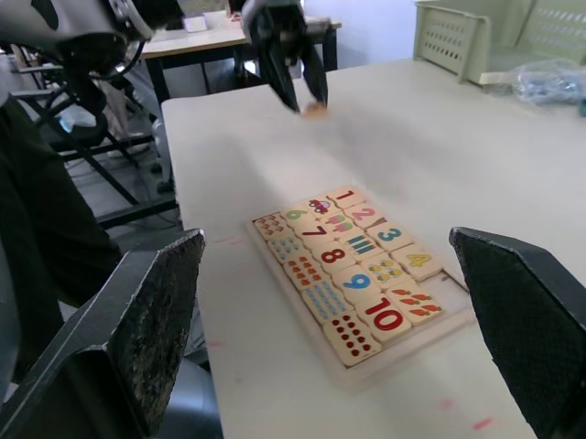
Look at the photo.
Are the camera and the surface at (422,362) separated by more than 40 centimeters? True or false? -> False.
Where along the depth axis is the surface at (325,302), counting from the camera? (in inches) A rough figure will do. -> About 11 inches from the camera.
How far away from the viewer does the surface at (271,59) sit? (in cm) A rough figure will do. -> Somewhere near 35 centimeters.
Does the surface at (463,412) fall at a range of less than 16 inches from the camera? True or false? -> True.
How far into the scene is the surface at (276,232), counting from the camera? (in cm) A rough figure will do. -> About 34 centimeters.
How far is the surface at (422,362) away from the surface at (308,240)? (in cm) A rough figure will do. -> Just about 14 centimeters.
